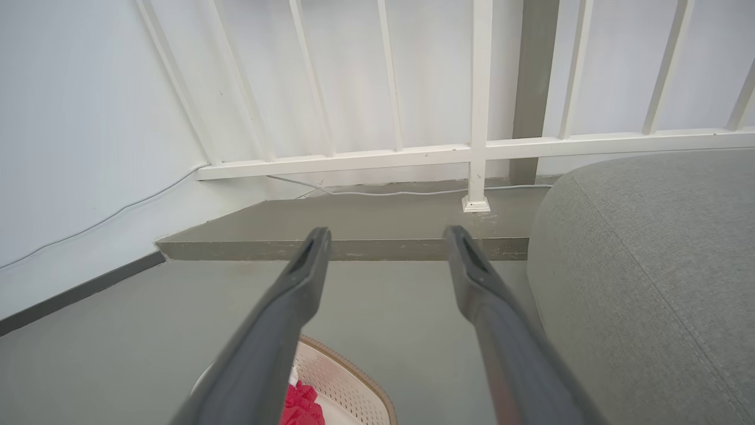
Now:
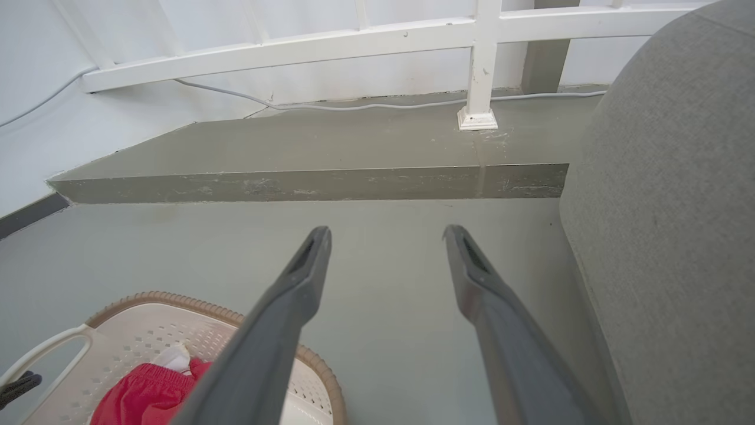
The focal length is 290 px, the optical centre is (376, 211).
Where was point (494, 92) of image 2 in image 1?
[488, 184]
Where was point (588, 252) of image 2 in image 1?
[538, 292]
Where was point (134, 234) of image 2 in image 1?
[225, 284]
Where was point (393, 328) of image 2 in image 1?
[424, 347]
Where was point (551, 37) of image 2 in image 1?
[521, 156]
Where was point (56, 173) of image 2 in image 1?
[162, 236]
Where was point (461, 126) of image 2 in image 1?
[464, 209]
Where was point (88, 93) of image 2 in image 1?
[198, 180]
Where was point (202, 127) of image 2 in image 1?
[272, 204]
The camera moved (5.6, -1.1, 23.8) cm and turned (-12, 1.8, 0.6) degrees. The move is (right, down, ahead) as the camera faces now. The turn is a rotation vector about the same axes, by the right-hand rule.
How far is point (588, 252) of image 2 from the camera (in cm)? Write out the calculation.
Match in image 1: (538, 292)
Lens distortion: small
Corrected for the turn = (538, 292) rotated by (12, -1.8, -0.6) degrees = (521, 227)
Parallax in x = 521 - 588 = -67 px
Pixels from centre = 521 - 376 = 145 px
Depth = (focal length × move right - pixels from centre × move ahead) / parallax = (290 × 5.6 - 145 × 23.8) / (-67) = (1624 - 3451) / (-67) = -1827 / (-67) = 27.3 cm
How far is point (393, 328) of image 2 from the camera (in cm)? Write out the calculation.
Match in image 1: (424, 347)
Lens distortion: small
Corrected for the turn = (424, 347) rotated by (12, -1.8, -0.6) degrees = (413, 278)
Parallax in y = 278 - 328 = -50 px
Pixels from centre = 278 - 211 = 67 px
Depth = (focal length × move down - pixels from centre × move ahead) / parallax = (290 × (-1.1) - 67 × 23.8) / (-50) = (-319 - 1594.6) / (-50) = -1913.6 / (-50) = 38.3 cm
